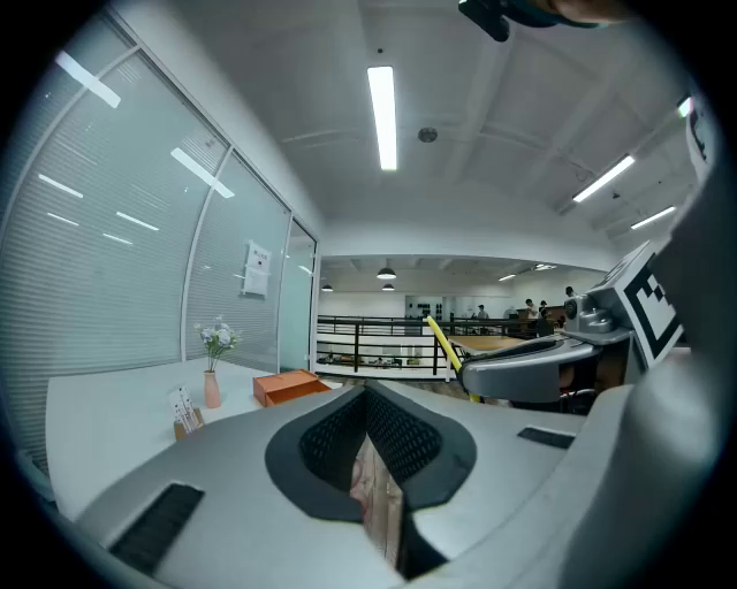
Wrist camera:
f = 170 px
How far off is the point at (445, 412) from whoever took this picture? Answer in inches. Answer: roughly 2.3 in
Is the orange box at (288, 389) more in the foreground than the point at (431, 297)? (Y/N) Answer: Y
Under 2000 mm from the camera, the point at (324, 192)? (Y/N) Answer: N
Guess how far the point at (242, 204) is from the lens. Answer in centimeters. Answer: roughly 122.6 cm
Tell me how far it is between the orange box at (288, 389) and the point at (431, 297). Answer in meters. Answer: roughly 4.362 m
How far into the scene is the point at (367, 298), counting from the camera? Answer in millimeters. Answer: roughly 4593 mm
